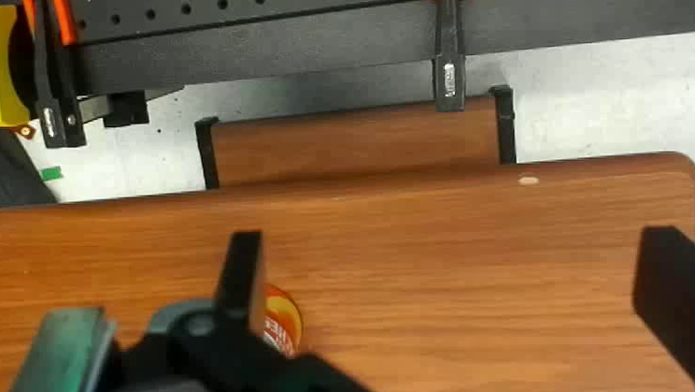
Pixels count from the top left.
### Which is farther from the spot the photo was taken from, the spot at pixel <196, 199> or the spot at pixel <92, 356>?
The farther one is the spot at pixel <196, 199>.

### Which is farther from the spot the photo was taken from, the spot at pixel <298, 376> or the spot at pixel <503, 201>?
The farther one is the spot at pixel <503, 201>.

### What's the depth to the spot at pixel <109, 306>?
Maybe 479 mm.

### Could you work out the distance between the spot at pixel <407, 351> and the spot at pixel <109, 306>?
Around 209 mm, point to point.

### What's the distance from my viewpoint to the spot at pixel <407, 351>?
Looks like 457 mm.

